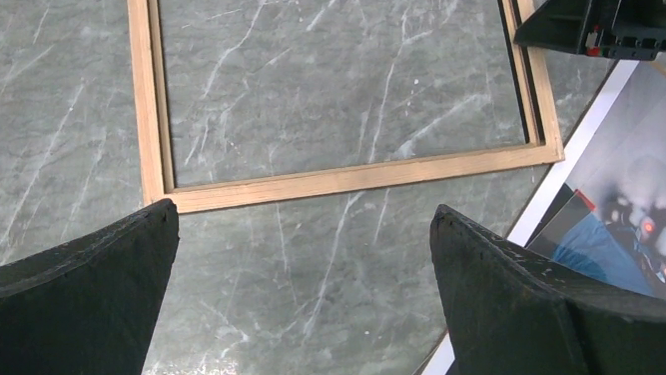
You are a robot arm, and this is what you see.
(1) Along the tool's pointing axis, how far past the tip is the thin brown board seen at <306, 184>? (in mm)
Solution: 121mm
